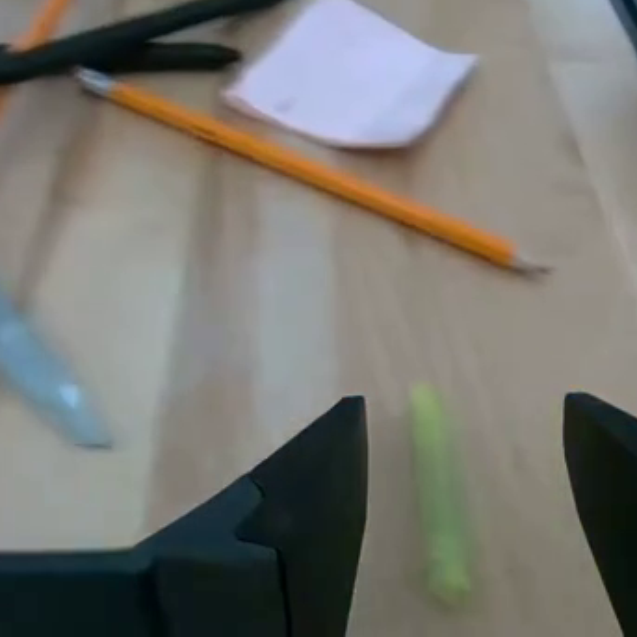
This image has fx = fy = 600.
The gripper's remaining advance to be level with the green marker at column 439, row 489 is 27 millimeters.
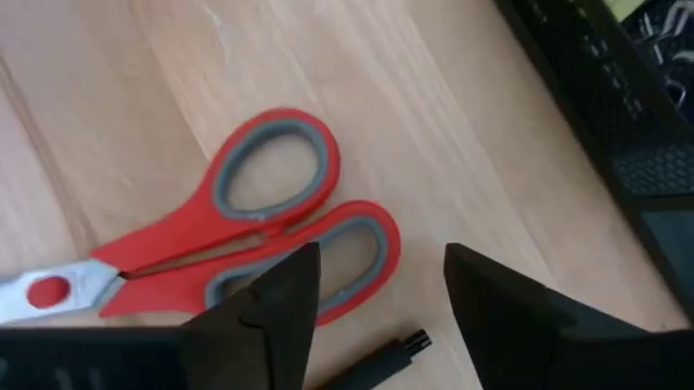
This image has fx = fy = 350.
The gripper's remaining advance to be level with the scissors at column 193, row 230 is 10 millimeters.
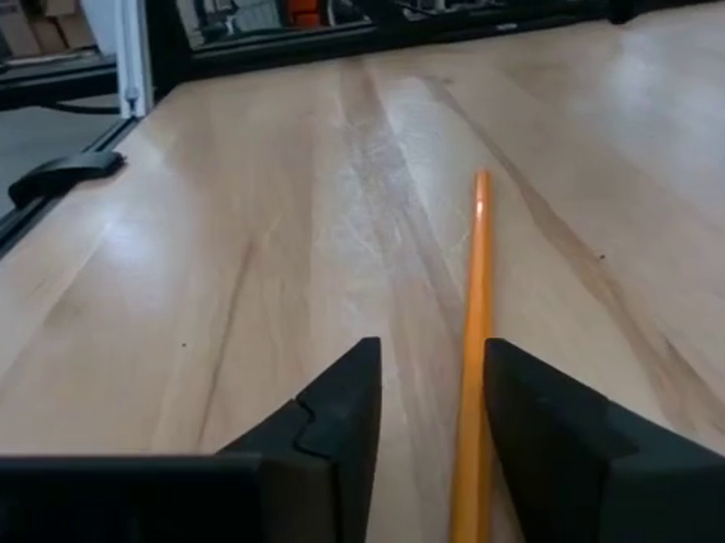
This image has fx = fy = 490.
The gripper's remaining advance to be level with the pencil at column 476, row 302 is 29 millimeters.
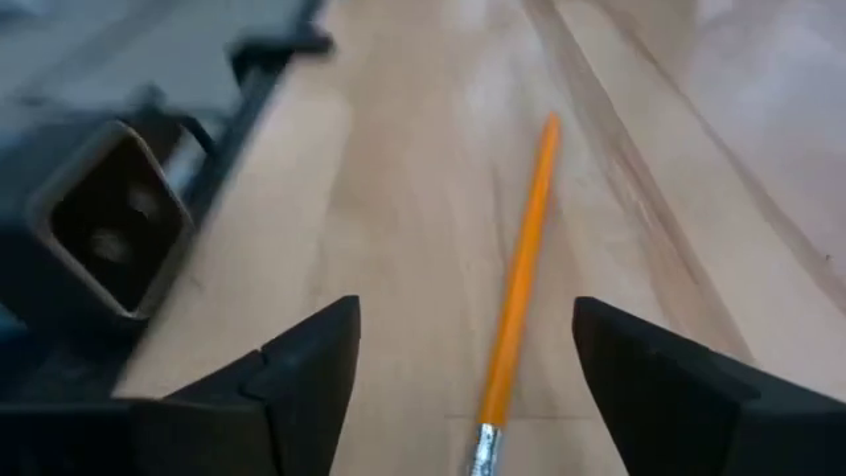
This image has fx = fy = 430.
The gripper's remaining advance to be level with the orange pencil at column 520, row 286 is 34 millimeters.
